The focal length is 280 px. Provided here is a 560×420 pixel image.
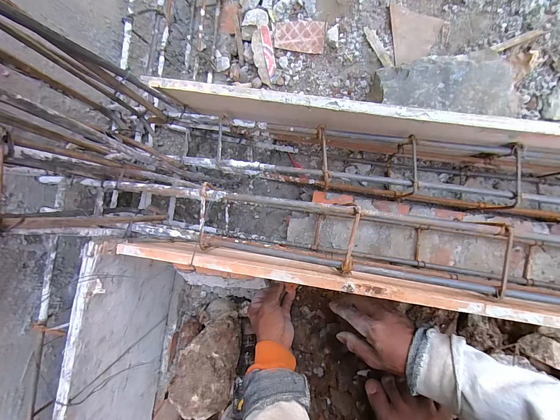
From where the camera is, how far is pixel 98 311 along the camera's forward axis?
35.8 centimetres

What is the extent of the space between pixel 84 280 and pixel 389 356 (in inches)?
15.24

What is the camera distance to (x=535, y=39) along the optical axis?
506 mm

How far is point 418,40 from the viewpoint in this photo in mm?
543

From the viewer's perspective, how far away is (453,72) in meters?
0.476

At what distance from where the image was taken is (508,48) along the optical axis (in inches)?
20.64

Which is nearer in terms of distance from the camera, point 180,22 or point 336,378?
point 336,378

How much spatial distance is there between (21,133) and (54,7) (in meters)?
0.193

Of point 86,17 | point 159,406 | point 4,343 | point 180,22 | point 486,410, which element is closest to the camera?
point 486,410

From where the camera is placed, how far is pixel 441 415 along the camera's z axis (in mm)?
396

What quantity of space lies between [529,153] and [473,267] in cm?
21.1

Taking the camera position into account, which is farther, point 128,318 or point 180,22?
point 180,22

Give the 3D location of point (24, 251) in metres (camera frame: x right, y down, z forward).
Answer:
(-0.379, 0.062, 0.412)

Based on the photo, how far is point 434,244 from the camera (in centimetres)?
52.1

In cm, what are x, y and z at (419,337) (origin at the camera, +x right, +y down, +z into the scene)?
(18.0, 16.5, 36.0)

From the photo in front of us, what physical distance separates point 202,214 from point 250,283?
20.3 centimetres

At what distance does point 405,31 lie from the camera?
0.543 metres

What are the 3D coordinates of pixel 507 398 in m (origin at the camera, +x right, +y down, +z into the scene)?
(0.231, 0.191, 0.283)

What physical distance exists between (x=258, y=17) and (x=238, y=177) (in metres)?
0.373

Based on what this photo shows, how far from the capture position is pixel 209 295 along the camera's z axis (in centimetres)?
61.9

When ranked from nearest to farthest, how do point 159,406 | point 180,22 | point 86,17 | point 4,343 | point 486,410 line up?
point 486,410 < point 4,343 < point 86,17 < point 159,406 < point 180,22

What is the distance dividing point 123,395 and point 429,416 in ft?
1.538

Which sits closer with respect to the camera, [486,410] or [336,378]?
[486,410]
